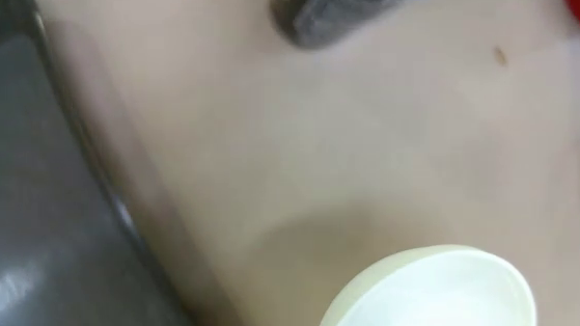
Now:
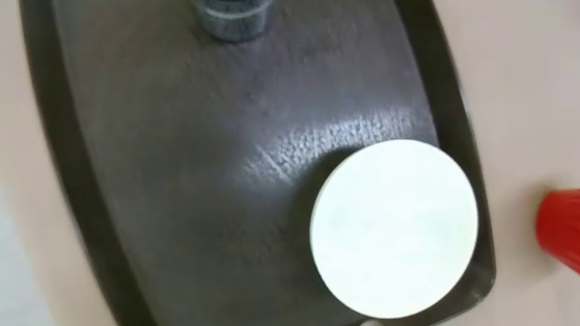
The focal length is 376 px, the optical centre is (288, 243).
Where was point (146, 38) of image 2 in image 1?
out of view
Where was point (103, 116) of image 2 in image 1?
out of view
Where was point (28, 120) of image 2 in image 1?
out of view
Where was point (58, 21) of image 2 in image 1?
out of view
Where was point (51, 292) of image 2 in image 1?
out of view
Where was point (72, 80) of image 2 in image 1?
out of view
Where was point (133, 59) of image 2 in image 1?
out of view
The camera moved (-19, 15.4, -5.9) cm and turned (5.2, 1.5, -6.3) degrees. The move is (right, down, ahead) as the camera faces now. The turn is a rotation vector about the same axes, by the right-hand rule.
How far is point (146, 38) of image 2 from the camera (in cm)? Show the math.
Match in image 1: out of view, so can't triangulate
Depth by eye ≈ 20.5 cm
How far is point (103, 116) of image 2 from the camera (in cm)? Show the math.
Match in image 1: out of view, so can't triangulate
Depth by eye ≈ 21.3 cm
